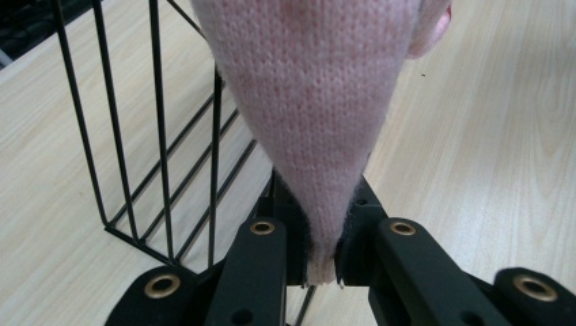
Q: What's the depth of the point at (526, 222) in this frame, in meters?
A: 0.218 m
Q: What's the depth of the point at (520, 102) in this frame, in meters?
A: 0.274 m
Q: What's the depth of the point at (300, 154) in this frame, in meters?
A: 0.067 m
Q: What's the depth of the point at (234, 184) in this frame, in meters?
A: 0.246 m
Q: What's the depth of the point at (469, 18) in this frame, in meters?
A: 0.338 m
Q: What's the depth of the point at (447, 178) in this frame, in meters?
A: 0.239 m
